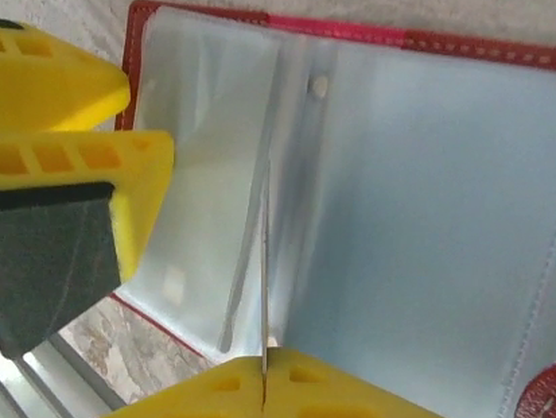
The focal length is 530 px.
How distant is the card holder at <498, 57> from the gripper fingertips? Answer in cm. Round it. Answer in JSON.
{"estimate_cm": 8}

